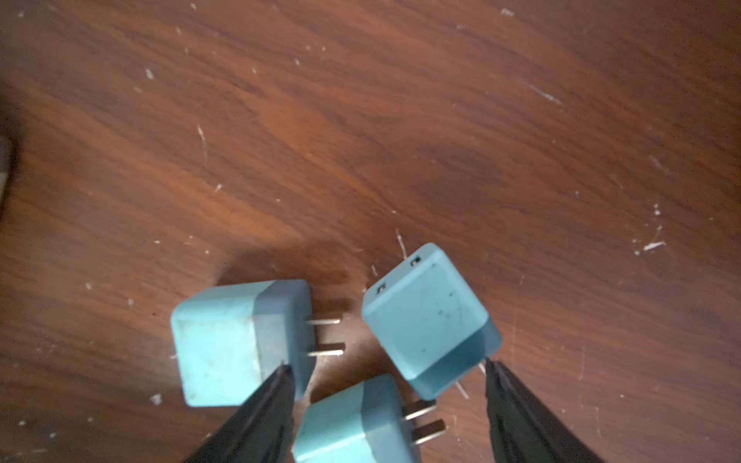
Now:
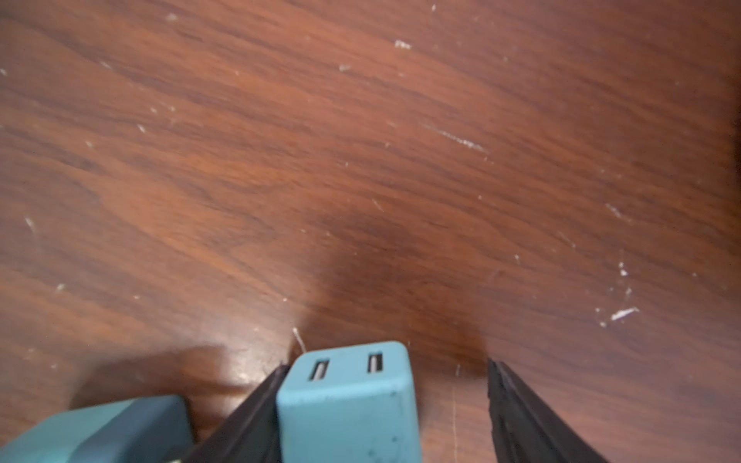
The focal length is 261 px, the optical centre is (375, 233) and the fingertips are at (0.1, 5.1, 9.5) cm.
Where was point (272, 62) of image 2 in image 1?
[405, 17]
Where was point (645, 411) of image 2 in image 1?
[662, 326]
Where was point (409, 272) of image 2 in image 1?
[493, 197]
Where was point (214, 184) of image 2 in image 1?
[349, 113]
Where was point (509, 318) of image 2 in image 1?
[566, 242]
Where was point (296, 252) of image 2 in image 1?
[407, 173]
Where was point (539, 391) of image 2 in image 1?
[582, 303]
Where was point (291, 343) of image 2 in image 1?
[395, 248]
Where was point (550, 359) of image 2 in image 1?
[593, 278]
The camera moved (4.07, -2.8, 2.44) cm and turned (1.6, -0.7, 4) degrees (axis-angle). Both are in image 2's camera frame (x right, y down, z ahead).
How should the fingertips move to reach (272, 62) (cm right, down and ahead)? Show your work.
Same point in image 1: (405, 17)
Lens distortion: small
With the camera's turn undone = (405, 17) rotated by (-1.6, 0.7, -4) degrees = (393, 27)
Shift in x = 393 - 272 = 121 px
Pixels from centre = 393 - 375 = 18 px
Depth = (focal length * move right - pixels from centre * move ahead) / shift = (261 * 4.07 - 18 * 2.44) / 121 = (1062.27 - 43.92) / 121 = 1018.35 / 121 = 8.4 cm
Right of the camera: about -3.3 cm
Down from the camera: about -5.2 cm
From the fingertips = (right, down, depth) - fingertips = (-3.3, -5.2, 8.4) - (0.1, 5.1, 9.5) = (-3.4, -10.3, -1.1) cm
Is that point where the fingertips would close? no
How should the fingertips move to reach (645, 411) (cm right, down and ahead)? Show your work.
Same point in image 1: (662, 326)
Lens distortion: small
With the camera's turn undone = (662, 326) rotated by (-1.6, 0.7, -4) degrees = (678, 315)
Shift in y = 315 - 411 = -96 px
Pixels from centre = 315 - 233 = 82 px
Depth = (focal length * move down - pixels from centre * move ahead) / shift = (261 * (-2.8) - 82 * 2.44) / (-96) = (-730.8 - 200.08) / (-96) = -930.88 / (-96) = 9.7 cm
Right of the camera: about 10.1 cm
Down from the camera: about 6.2 cm
From the fingertips = (right, down, depth) - fingertips = (10.1, 6.2, 9.7) - (0.1, 5.1, 9.5) = (10.0, 1.1, 0.2) cm
Is that point where the fingertips would close? no
